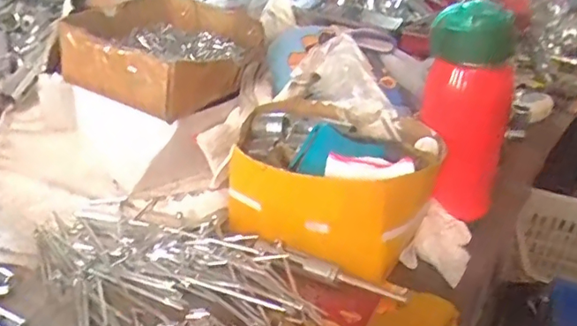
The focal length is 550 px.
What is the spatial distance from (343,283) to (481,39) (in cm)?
26.4

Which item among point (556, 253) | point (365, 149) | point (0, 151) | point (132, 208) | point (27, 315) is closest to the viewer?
point (27, 315)

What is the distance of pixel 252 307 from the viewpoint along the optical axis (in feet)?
1.387

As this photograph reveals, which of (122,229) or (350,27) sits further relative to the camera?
(350,27)

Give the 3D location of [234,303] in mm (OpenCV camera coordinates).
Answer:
(-42, 109, 425)

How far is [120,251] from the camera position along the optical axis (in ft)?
1.521

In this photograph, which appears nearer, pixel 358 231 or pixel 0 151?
pixel 358 231

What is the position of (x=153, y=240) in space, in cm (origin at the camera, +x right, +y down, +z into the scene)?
(-11.7, 6.7, 47.5)

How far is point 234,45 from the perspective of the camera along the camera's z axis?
24.98 inches

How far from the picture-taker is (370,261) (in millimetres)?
451

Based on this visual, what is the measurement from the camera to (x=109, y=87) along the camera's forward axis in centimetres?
52.2

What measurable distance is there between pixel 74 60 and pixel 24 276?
0.214 meters

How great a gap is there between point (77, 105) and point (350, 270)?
36.4 centimetres

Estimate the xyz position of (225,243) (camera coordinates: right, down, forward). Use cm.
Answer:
(-5.4, 6.8, 46.7)

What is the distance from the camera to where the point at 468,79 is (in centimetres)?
49.7

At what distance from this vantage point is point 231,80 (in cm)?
55.2

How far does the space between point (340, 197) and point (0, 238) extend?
0.294 m

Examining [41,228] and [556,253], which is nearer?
[41,228]

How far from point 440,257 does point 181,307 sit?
0.730 feet

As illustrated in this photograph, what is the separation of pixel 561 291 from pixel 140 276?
709 mm

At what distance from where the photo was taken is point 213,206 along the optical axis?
53.5cm

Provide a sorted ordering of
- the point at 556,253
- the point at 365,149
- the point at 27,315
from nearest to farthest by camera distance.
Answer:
the point at 27,315 → the point at 365,149 → the point at 556,253

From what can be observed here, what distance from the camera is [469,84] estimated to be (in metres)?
0.511
